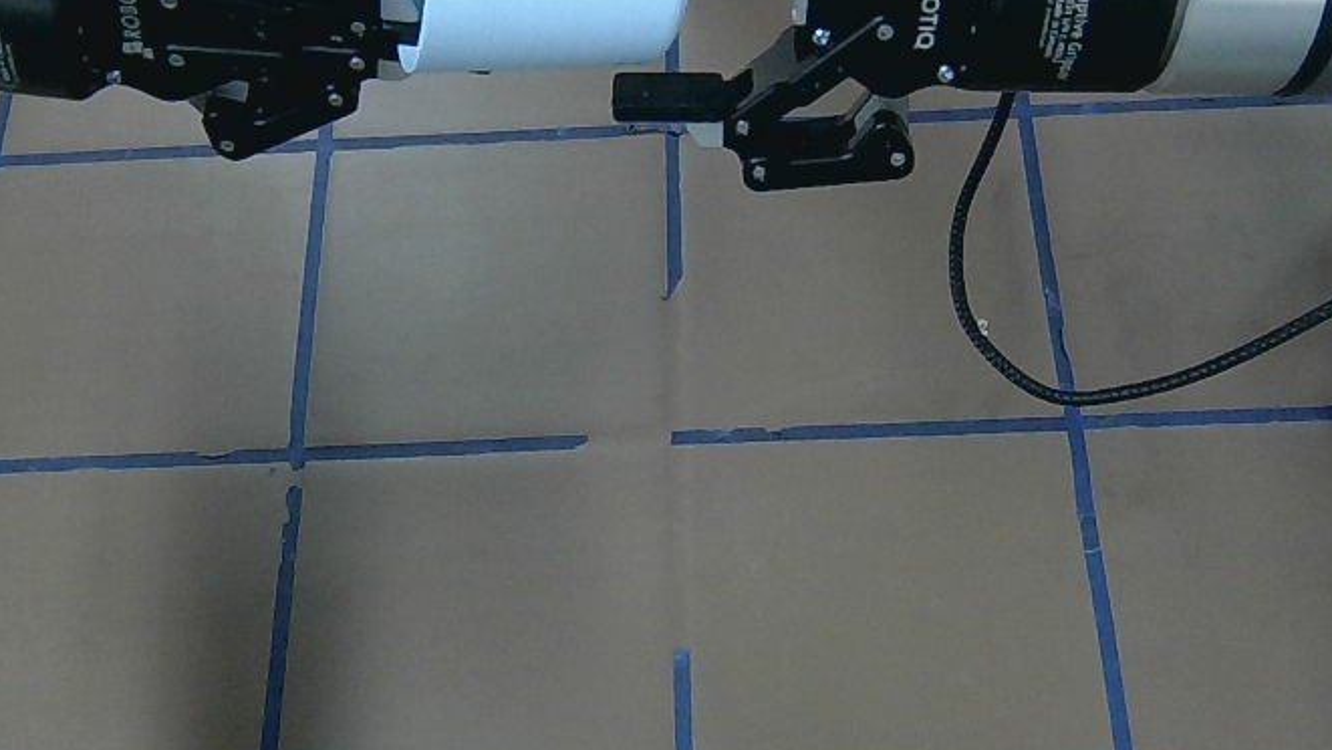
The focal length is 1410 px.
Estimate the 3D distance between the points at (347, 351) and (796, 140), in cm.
48.7
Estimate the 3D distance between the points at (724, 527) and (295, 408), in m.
0.29
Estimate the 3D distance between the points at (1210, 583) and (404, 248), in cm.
55.4
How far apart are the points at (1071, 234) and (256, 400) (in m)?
0.55
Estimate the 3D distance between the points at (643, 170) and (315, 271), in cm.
23.4
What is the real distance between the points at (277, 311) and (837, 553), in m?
0.40
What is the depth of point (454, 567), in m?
0.86
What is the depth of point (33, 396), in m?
0.92
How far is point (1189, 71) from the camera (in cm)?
43.8
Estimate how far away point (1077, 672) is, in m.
0.81
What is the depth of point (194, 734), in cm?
82.4
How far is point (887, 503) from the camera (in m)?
0.86
